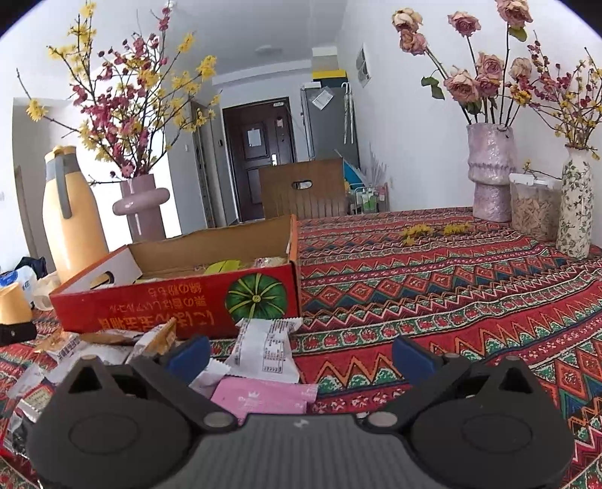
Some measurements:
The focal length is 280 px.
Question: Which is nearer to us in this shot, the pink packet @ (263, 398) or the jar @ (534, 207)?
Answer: the pink packet

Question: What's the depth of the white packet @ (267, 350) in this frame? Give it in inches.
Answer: 8.1 inches

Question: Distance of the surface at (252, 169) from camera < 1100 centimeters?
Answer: yes

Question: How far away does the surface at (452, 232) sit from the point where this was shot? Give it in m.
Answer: 0.486 meters

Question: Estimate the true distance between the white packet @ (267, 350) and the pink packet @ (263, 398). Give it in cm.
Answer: 4.7 centimeters

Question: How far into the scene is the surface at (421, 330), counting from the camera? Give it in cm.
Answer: 23.6 centimeters

